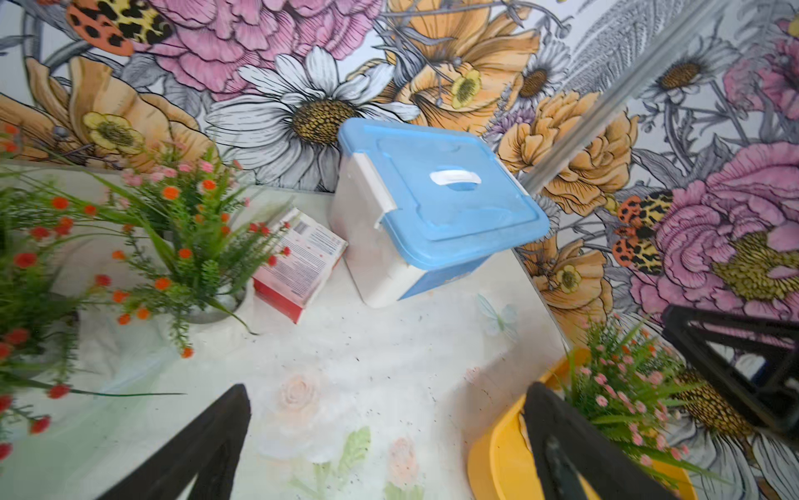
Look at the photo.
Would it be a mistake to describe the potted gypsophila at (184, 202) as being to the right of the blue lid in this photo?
yes
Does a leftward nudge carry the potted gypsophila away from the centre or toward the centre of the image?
away from the centre
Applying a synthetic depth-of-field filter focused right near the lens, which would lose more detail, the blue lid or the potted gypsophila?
the blue lid
